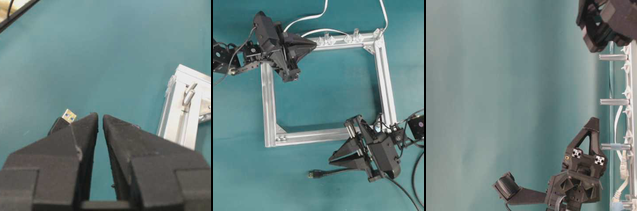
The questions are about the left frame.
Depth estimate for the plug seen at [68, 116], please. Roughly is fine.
27 cm
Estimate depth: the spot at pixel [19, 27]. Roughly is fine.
34 cm
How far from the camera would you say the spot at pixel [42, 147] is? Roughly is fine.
8 cm
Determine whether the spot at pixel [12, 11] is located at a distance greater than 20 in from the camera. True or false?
false
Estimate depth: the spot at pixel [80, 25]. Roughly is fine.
36 cm
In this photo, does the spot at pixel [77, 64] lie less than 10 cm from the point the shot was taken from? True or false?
false
